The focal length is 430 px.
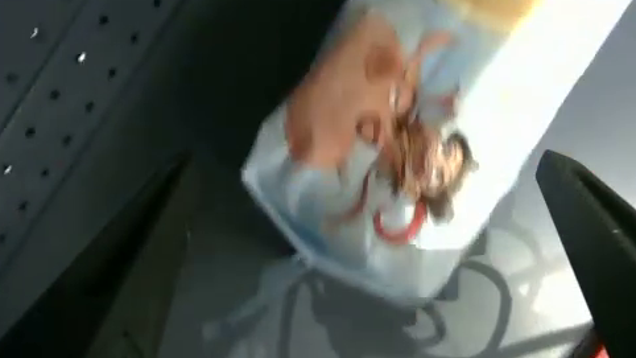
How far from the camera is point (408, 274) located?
0.12 m

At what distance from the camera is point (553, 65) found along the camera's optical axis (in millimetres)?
109

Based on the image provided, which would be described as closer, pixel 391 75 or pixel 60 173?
pixel 391 75

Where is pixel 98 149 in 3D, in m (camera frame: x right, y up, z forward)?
(-0.152, 0.020, 0.307)

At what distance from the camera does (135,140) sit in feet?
0.97

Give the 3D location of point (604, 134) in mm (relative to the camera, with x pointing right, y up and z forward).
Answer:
(133, 21, 195)

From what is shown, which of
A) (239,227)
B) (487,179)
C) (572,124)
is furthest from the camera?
(239,227)

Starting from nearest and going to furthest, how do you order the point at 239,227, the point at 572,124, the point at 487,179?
1. the point at 487,179
2. the point at 572,124
3. the point at 239,227

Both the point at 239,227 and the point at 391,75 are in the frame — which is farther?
the point at 239,227

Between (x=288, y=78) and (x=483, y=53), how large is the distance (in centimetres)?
17.3

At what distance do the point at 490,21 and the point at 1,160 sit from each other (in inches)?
11.43

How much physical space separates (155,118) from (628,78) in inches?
10.66

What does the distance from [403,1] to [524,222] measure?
5.22 inches

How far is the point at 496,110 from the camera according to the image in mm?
114

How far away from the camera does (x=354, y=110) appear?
12.4cm

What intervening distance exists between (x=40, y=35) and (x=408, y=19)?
0.22 meters

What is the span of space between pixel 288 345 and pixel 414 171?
0.540 ft

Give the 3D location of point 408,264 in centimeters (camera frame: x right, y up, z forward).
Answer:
(2.6, -2.5, 12.3)

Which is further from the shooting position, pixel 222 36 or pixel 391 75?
pixel 222 36

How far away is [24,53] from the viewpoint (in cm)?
25.0

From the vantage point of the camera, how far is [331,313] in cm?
23.8

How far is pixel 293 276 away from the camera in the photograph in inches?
9.80

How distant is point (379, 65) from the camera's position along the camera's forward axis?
0.402ft
